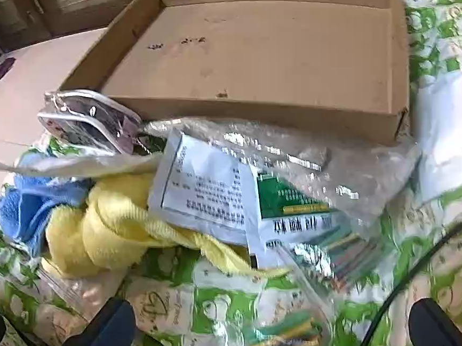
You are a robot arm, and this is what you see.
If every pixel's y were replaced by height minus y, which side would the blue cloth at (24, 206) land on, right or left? left
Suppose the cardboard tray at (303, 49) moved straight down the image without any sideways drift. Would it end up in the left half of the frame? no
